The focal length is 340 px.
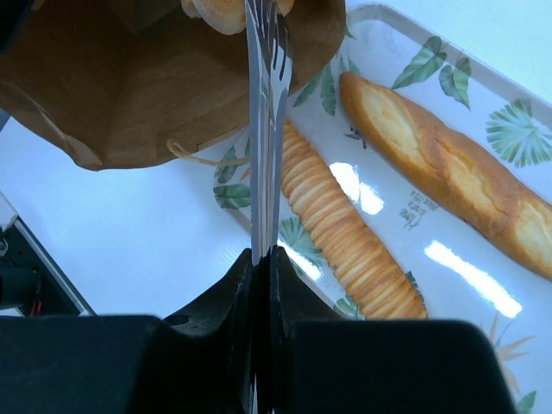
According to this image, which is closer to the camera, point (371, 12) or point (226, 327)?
point (226, 327)

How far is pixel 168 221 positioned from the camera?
46.6 cm

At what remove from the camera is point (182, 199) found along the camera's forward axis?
0.461m

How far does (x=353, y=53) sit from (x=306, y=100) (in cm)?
7.7

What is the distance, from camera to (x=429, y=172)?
1.084 ft

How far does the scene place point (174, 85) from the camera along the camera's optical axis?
35.8 cm

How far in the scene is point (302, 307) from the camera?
8.3 cm

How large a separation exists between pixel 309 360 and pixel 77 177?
0.586 m

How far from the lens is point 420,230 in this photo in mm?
364

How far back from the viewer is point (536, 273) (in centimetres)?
33.0

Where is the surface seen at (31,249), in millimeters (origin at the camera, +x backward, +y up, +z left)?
(-533, -64, 389)

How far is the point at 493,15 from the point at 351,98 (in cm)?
17.9

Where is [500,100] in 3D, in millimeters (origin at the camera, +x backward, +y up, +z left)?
(-353, 114, -234)

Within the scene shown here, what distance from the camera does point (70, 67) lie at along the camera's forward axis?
0.302m

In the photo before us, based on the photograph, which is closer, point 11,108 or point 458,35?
point 11,108

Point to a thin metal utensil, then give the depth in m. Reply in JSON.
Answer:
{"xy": [261, 129], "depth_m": 0.136}

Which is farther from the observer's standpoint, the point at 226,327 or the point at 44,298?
the point at 44,298

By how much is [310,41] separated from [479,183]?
199 mm

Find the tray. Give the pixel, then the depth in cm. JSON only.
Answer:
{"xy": [517, 129], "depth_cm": 34.5}
